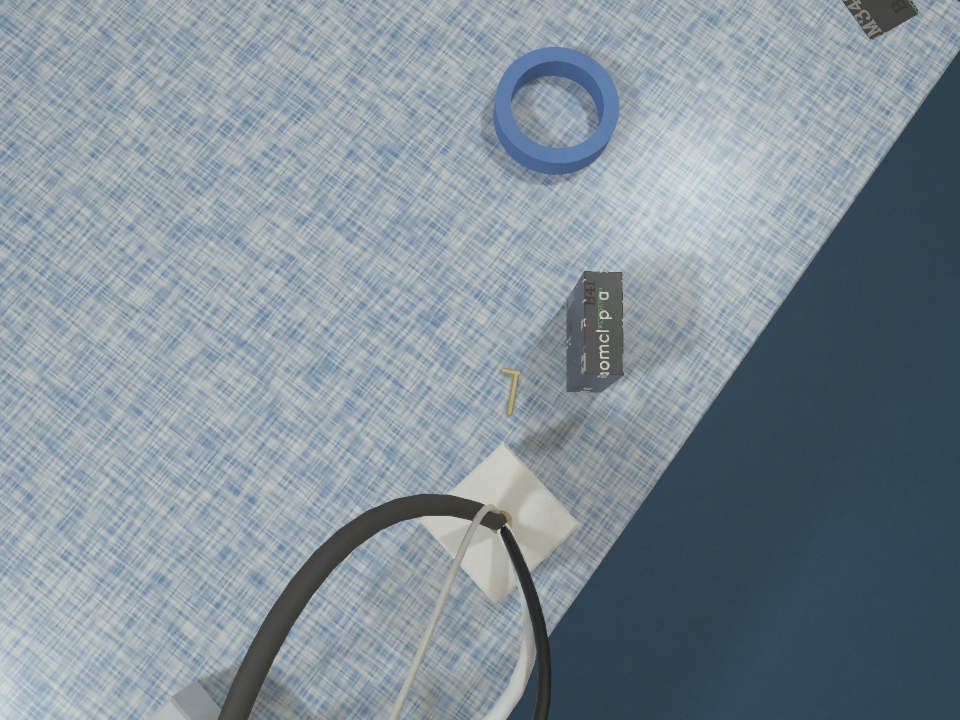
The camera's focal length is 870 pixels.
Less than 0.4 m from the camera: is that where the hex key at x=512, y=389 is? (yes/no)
no
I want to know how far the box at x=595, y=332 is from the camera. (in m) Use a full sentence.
In camera coordinates, the box at x=595, y=332 has a depth of 0.606 m.
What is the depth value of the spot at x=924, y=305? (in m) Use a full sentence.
The range from the camera to the spot at x=924, y=305 is 1.374 m.
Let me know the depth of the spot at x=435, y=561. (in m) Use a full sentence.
From the lens, the spot at x=435, y=561 is about 0.655 m away.
